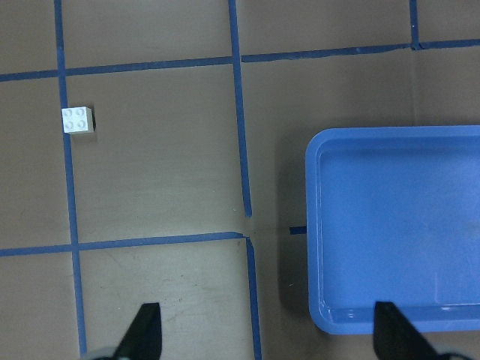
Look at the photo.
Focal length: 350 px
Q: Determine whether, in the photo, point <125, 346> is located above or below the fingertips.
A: below
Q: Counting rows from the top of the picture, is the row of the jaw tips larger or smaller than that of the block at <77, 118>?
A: larger
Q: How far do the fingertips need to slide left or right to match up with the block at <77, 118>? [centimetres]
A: left 23.3
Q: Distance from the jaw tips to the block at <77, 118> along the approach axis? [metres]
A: 0.318
